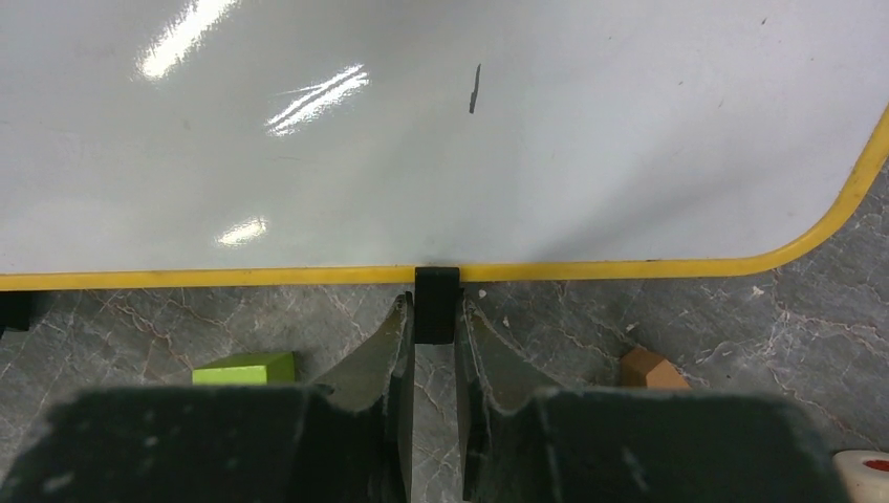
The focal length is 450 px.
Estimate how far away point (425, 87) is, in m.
0.15
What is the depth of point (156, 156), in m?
0.16
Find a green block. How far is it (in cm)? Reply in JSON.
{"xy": [263, 367], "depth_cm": 14.4}
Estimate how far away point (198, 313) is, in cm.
17.0
